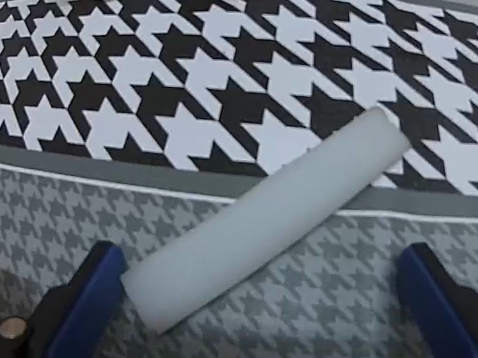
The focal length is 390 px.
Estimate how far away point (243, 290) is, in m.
0.117
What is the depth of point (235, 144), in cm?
14.9
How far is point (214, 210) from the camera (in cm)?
13.3
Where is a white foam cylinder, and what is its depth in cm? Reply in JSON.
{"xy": [208, 259], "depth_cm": 11.3}
